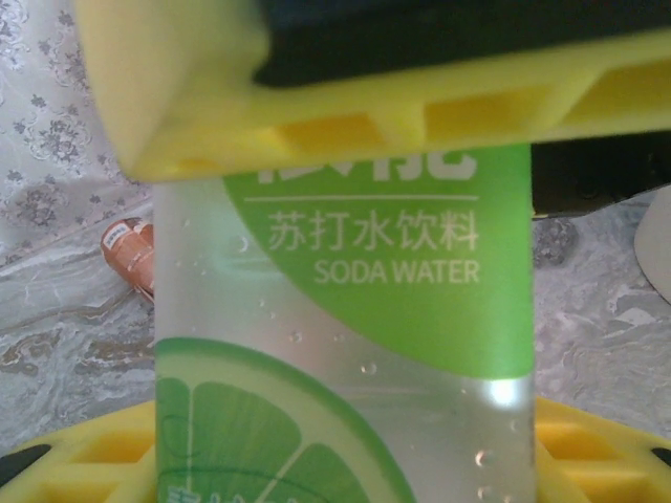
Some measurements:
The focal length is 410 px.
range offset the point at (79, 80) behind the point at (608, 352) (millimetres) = 70
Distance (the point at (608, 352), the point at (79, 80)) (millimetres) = 595
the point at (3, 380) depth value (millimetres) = 363
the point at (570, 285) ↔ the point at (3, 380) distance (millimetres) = 547
